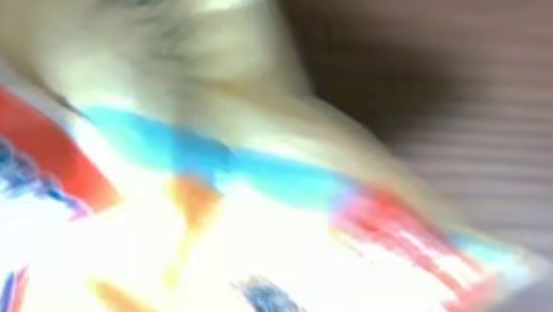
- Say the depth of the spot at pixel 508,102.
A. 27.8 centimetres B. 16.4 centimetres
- B.
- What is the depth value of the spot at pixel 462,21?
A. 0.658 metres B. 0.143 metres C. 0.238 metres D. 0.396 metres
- B.
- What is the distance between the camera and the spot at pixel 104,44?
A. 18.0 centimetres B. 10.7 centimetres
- B.
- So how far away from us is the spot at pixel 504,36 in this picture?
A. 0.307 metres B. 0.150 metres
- B.
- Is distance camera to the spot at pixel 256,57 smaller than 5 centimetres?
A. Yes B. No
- B.
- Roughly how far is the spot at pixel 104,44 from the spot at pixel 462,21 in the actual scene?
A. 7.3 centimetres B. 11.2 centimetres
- A.
